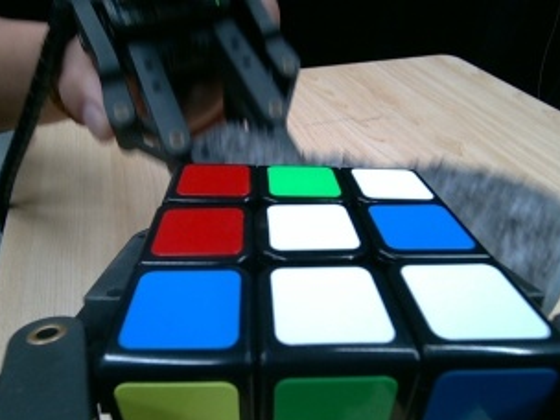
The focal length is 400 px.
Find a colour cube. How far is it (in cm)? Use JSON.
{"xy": [326, 321], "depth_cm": 6.1}
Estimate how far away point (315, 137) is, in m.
0.42
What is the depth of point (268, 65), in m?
0.16
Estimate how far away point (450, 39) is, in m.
1.14
